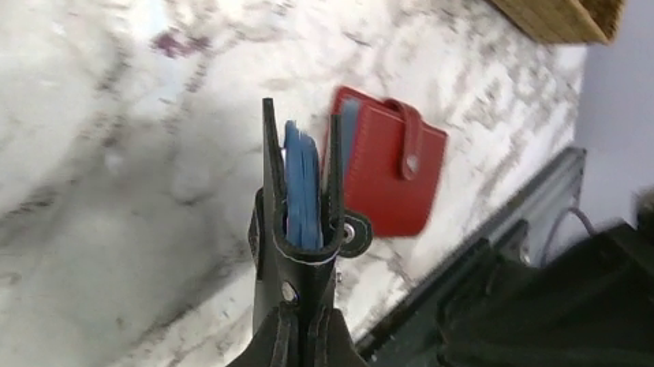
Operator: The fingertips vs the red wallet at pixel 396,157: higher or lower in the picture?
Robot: lower
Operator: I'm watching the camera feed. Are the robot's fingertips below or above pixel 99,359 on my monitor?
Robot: above
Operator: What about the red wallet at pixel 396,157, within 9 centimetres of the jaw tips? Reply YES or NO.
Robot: NO
